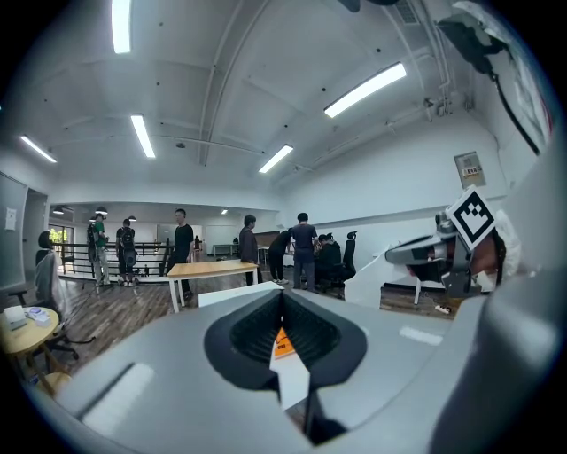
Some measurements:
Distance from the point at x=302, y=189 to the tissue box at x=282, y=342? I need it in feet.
roughly 11.9 feet
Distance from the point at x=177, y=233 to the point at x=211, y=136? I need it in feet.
roughly 6.5 feet
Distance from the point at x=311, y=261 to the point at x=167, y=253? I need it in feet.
roughly 17.2 feet
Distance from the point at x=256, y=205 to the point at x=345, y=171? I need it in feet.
roughly 8.2 feet
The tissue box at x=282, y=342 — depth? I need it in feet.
1.2 feet or so.
